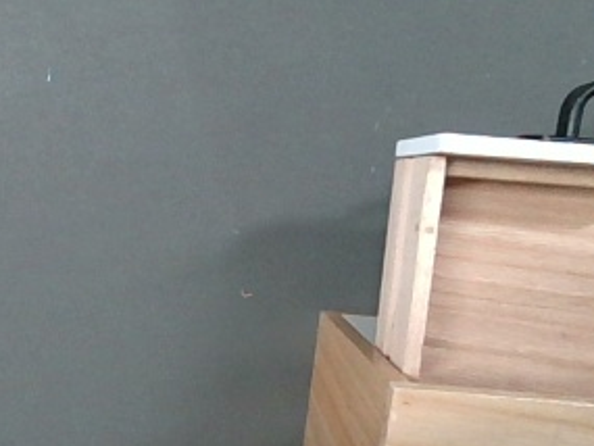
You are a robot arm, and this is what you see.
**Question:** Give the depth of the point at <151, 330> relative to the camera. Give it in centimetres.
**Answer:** 58.9

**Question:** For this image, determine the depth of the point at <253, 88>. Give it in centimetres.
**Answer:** 58.6

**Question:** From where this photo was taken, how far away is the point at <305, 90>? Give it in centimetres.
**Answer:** 59.1

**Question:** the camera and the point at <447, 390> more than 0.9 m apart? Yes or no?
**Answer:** No

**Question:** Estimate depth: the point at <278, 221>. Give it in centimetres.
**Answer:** 59.6

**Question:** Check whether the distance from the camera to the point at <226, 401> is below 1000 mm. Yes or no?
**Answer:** Yes

